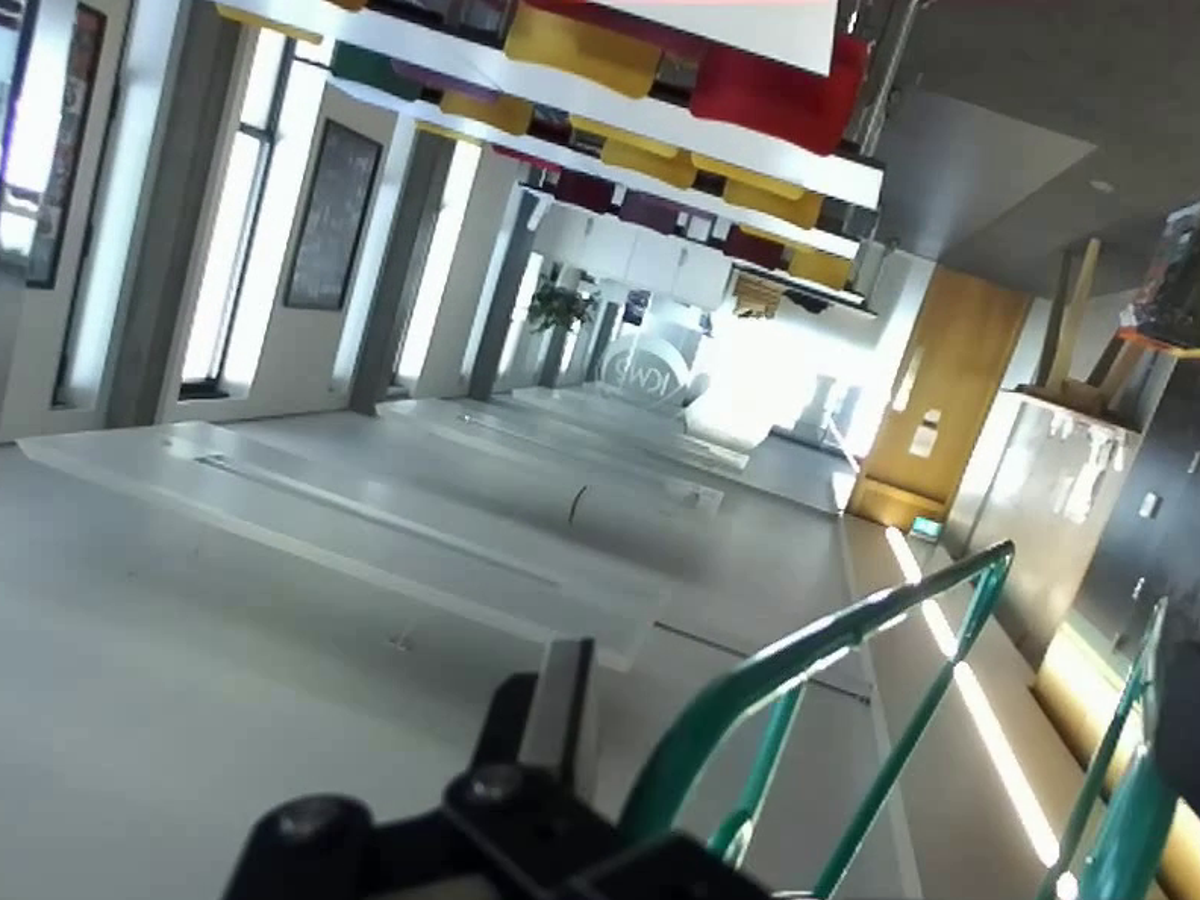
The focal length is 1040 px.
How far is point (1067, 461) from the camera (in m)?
7.262
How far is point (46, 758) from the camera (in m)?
2.603
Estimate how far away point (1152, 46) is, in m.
3.446
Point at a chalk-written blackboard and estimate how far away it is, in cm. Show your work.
Pixel: (350, 153)
Edges: (310, 309), (352, 130)
Apparent size = √((352 − 310)² + (309 − 130)²) = 184 px
Physical size ≈ 113.4 cm
Depth = focal length × physical size / apparent size = 1040 × 113.4 / 184 = 641.0 cm
